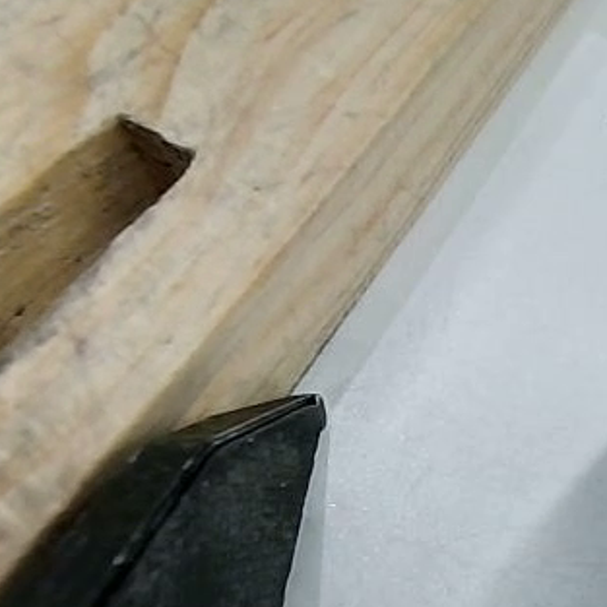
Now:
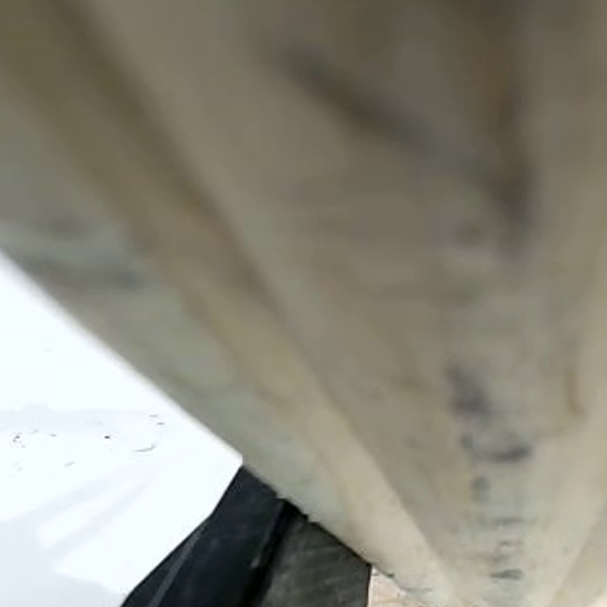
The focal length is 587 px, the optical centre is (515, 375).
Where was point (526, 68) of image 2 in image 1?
out of view
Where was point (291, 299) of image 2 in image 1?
out of view
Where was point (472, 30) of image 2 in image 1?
out of view
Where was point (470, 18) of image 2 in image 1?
out of view
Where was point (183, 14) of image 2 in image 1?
out of view
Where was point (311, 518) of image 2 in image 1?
on the gripper
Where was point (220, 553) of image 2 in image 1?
on the gripper
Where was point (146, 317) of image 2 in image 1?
out of view
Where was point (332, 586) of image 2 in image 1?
on the gripper
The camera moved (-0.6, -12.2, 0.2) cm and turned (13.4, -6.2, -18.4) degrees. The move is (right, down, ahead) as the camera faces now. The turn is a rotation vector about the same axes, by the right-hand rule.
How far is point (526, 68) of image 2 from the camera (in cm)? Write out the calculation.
Match in image 1: out of view, so can't triangulate
Depth by eye ~ 3.0 cm
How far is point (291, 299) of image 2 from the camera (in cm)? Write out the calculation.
Match in image 1: out of view, so can't triangulate
Depth by eye ~ 4.1 cm
